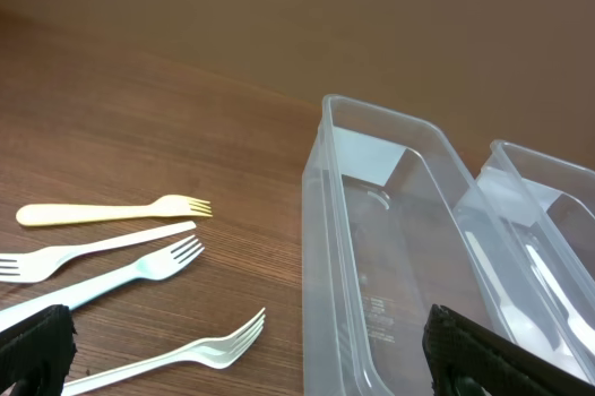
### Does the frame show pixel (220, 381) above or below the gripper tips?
Pixel (220, 381) appears below the gripper tips in the frame.

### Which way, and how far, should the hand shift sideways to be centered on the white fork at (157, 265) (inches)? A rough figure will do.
3 in to the left, roughly.

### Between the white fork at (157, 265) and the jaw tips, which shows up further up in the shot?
The white fork at (157, 265) is further up in the shot.

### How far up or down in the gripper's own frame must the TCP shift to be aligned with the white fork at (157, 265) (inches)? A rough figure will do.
Move 4 in down.

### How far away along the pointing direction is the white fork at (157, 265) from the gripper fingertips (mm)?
161 mm.

